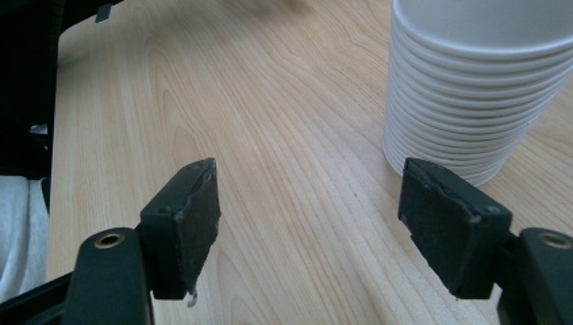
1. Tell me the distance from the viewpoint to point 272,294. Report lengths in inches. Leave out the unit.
6.6
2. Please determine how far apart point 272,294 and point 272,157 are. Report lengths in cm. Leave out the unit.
9.5
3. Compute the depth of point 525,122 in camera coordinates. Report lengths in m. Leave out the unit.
0.129
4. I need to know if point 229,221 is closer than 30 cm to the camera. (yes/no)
yes
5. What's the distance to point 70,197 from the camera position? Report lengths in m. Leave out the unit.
0.250
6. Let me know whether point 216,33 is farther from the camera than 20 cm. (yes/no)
yes
